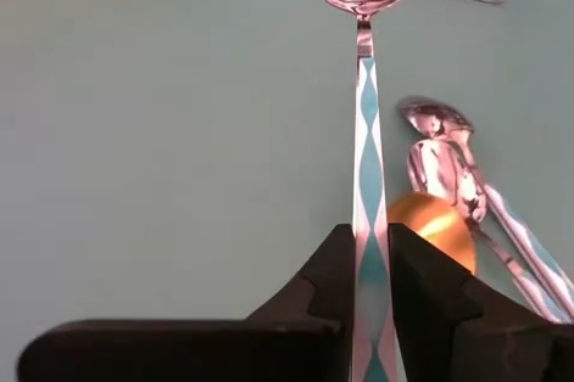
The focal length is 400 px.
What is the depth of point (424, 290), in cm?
7.1
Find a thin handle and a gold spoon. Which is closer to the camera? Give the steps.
Thin handle: pixel (551, 275), depth ≈ 18.5 cm
Gold spoon: pixel (423, 211), depth ≈ 16.1 cm
Compare the depths: 16.1 < 18.5
Closer to the camera: gold spoon
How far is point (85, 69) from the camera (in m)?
0.215
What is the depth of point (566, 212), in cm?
21.3
